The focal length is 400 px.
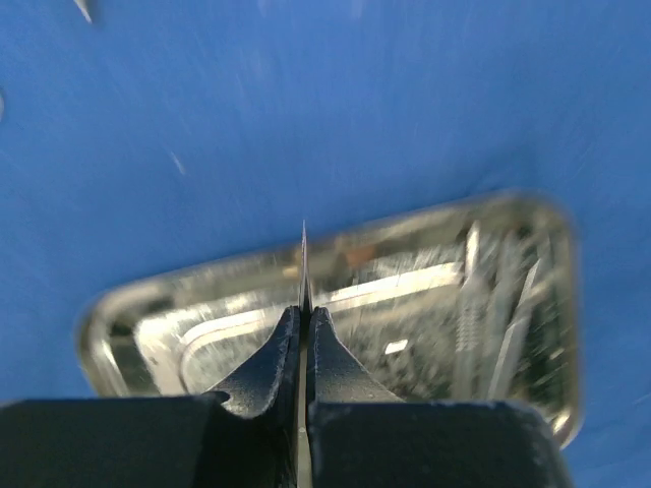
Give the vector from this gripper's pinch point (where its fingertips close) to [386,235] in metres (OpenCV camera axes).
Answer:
(0.034, -0.030, 0.040)

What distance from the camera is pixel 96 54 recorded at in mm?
158

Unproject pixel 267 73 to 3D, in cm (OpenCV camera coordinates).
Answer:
(-2.7, -7.2, 16.4)

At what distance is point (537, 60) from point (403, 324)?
0.136 m

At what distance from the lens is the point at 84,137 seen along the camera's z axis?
0.167 metres

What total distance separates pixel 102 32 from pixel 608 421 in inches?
12.87

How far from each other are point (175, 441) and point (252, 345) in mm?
177

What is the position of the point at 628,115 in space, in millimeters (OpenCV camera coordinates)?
(134, -60, 177)

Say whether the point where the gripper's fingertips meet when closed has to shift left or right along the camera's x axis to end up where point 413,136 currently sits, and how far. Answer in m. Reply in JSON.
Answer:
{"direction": "right", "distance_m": 0.044}

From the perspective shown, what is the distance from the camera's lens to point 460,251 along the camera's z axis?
194mm

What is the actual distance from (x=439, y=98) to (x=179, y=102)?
0.364 feet

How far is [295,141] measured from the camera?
172 mm

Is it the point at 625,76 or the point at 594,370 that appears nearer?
the point at 625,76

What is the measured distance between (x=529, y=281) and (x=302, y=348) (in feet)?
0.463

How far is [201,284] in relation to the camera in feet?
0.621

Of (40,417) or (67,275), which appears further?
(67,275)

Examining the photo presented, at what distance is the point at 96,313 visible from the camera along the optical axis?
19.0cm

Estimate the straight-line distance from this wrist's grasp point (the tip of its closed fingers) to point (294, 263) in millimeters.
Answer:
45

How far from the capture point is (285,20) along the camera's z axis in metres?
0.159

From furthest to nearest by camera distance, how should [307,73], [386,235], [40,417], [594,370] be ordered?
[594,370], [386,235], [307,73], [40,417]

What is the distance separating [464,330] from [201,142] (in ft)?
0.518

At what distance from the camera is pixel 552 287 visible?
20.1 centimetres

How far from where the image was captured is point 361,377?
0.274ft

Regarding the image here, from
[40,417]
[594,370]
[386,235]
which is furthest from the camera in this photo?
[594,370]

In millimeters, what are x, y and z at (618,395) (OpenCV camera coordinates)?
(166, 86, 226)

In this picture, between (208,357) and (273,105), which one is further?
(208,357)

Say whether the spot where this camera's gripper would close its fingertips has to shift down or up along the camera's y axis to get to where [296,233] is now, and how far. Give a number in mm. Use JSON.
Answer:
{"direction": "up", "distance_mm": 31}
